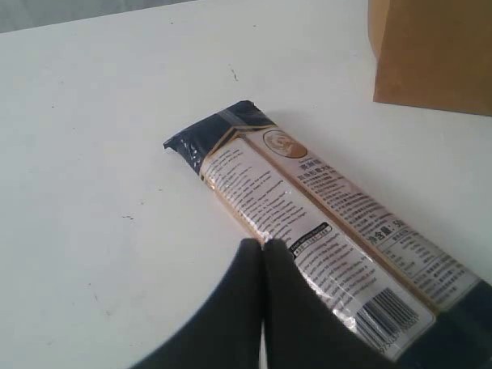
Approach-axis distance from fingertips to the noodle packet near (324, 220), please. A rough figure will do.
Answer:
Roughly 0.13 m.
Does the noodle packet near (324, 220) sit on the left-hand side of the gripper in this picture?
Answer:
No.
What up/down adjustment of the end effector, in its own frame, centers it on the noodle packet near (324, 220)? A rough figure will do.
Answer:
Down by 0.06 m.
